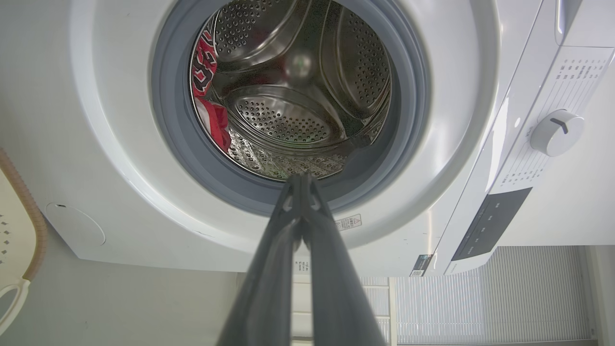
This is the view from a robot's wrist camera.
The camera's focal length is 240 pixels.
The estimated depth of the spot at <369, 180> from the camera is 14 inches.
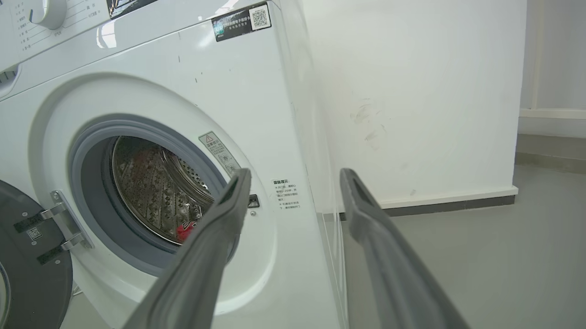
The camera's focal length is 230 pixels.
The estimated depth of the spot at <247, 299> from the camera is 17 inches.
